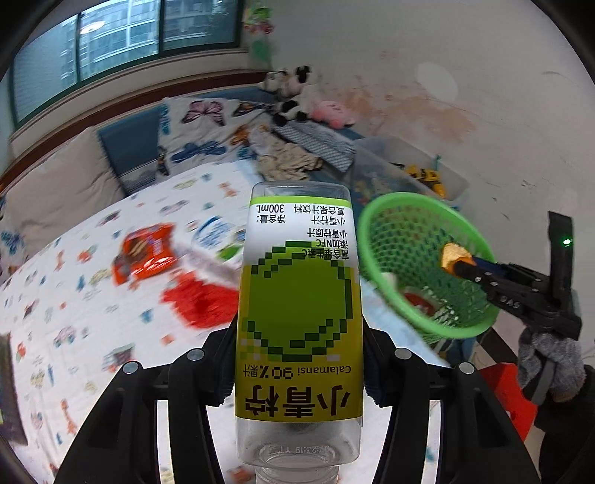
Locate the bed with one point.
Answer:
(75, 297)

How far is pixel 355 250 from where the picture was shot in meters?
0.100

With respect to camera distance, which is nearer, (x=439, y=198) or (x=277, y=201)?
(x=277, y=201)

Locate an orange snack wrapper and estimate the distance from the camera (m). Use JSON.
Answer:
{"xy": [145, 257], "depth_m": 0.257}

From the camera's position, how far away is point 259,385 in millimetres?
77

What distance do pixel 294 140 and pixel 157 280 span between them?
3.410ft

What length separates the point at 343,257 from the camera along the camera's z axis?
9.8 centimetres

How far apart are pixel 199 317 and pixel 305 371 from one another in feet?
0.544

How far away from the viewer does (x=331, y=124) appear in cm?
100.8

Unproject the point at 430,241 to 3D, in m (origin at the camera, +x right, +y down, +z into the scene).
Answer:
(0.276, -0.025, 0.417)

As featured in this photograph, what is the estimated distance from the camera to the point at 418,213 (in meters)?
0.391

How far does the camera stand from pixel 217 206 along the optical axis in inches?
14.61

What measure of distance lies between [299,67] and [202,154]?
679 millimetres

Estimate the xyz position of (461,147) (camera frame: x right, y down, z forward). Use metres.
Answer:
(0.653, -0.421, 0.663)

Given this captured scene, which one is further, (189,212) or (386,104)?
(386,104)

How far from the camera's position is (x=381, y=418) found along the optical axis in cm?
18.2

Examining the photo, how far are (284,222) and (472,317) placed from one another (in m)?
0.361

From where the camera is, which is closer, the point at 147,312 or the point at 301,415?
the point at 301,415

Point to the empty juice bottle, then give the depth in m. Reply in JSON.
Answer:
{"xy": [300, 316], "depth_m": 0.088}

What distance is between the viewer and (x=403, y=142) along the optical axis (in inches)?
33.92
